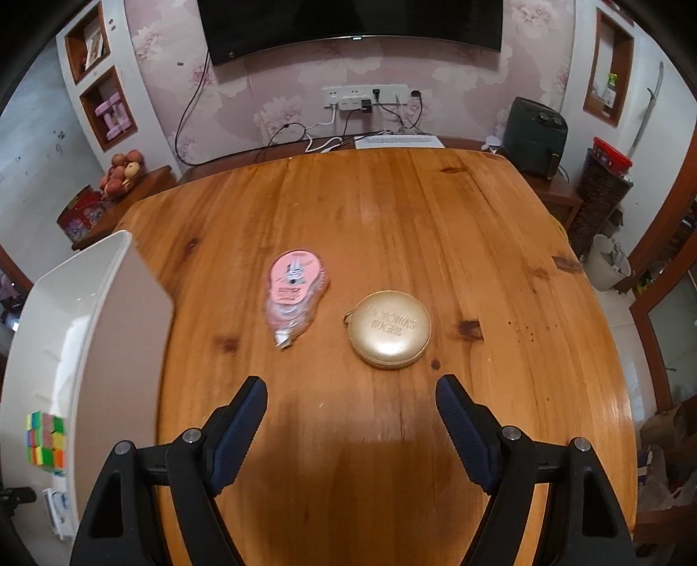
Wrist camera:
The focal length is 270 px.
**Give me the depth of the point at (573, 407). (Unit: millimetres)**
141 mm

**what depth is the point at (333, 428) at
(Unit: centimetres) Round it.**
16 cm

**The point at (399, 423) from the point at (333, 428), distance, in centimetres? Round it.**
4 cm

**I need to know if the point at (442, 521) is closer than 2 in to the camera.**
nope

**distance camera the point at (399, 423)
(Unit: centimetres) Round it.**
15 cm

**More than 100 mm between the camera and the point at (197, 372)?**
yep

